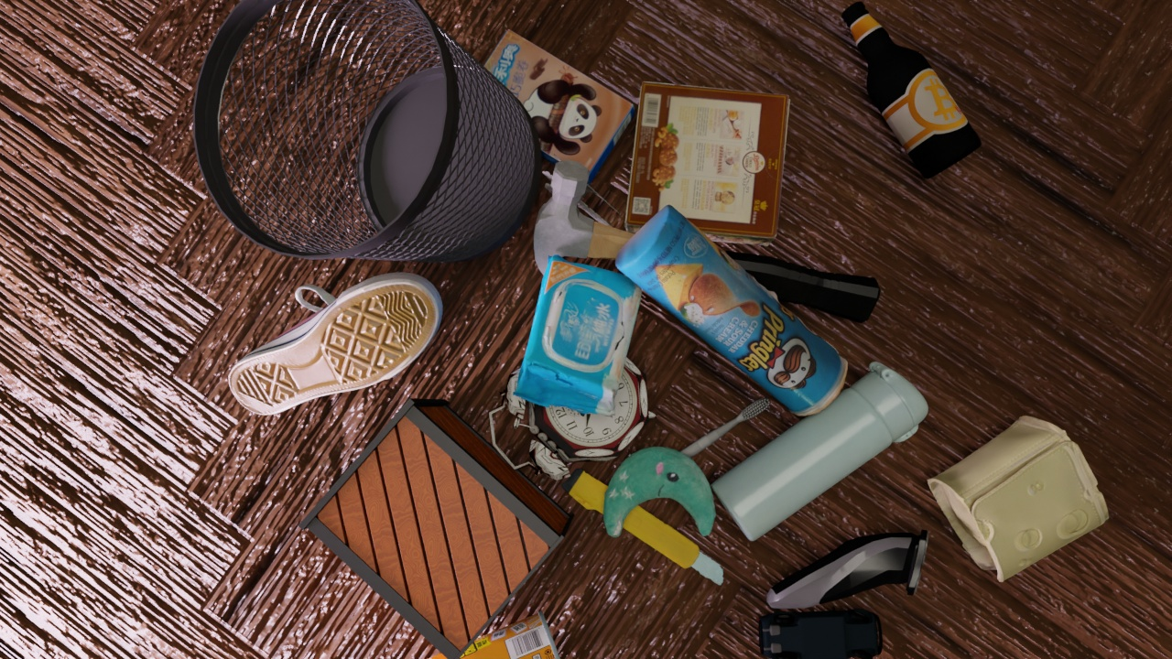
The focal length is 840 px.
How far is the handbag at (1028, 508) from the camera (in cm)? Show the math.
Edge pixels: (955, 533), (1084, 457)
True size across the line of sight ~ 13.6 cm
Size in pixels = sqrt((1084 - 955)**2 + (533 - 457)**2) = 150 px
Distance from the camera = focal length * true size / size in pixels = 840 * 13.6 / 150 = 76.2 cm
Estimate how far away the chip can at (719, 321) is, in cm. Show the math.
Edge pixels: (636, 231), (832, 400)
True size across the line of sight ~ 23.2 cm
Size in pixels = sqrt((832 - 636)**2 + (400 - 231)**2) = 259 px
Distance from the camera = focal length * true size / size in pixels = 840 * 23.2 / 259 = 75.2 cm
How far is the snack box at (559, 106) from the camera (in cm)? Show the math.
Edge pixels: (485, 63), (615, 145)
True size across the line of sight ~ 15.4 cm
Size in pixels = sqrt((615 - 485)**2 + (145 - 63)**2) = 154 px
Distance from the camera = focal length * true size / size in pixels = 840 * 15.4 / 154 = 84.0 cm
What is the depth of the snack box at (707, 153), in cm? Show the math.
Edge pixels: (632, 155), (782, 171)
True size across the line of sight ~ 14.8 cm
Size in pixels = sqrt((782 - 632)**2 + (171 - 155)**2) = 151 px
Distance from the camera = focal length * true size / size in pixels = 840 * 14.8 / 151 = 82.3 cm
